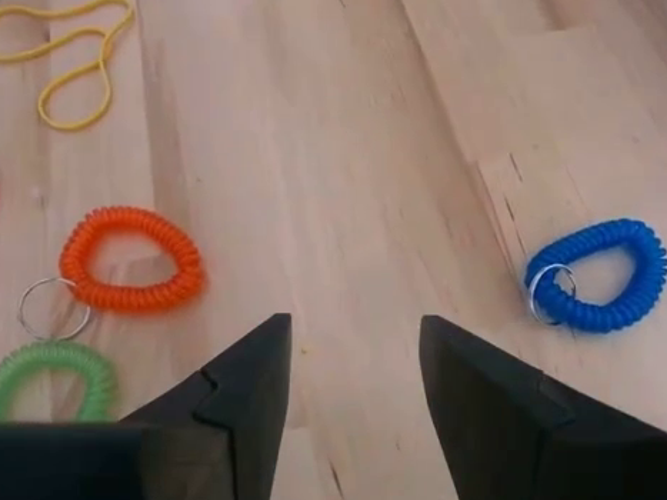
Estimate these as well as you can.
If you packed items into a bag while scanning the picture left to right, would the orange coil @ (126, 299) go in after the blue coil @ (627, 235)?
no
If we keep only the pixel columns to the right of the blue coil @ (627, 235)'s center, is the orange coil @ (126, 299)'s center kept?
no
